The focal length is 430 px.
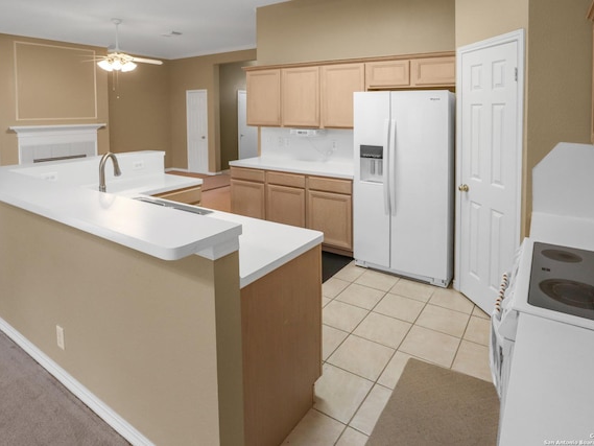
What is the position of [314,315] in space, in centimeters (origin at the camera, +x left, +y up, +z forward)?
(-9, -47, 217)

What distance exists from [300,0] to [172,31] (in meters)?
2.83

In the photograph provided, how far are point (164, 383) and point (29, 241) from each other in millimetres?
1296

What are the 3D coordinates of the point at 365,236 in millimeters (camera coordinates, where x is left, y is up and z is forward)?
(-666, -131, 4152)

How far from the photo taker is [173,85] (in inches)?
400

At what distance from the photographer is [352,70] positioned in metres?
4.59

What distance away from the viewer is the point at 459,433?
2031 millimetres

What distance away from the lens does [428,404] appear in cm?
225

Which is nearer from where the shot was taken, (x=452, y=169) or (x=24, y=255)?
(x=24, y=255)

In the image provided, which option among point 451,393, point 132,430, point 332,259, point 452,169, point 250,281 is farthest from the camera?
point 332,259

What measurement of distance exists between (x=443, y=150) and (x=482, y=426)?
2.18 metres

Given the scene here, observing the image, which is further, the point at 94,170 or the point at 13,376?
the point at 94,170

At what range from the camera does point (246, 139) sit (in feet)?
34.5

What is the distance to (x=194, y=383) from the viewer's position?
1605 millimetres

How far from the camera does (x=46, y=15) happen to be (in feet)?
19.3

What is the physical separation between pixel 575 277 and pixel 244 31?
22.2ft

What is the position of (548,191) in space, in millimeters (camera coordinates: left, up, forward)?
(-1393, 173, 2372)

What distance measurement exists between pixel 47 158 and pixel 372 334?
7118 millimetres

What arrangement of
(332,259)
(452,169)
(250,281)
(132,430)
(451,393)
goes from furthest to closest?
(332,259) → (452,169) → (451,393) → (132,430) → (250,281)

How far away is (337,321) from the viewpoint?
3.16 meters

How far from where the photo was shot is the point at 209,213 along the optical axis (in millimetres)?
2556

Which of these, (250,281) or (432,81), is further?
(432,81)

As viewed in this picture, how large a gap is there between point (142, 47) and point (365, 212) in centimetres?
683
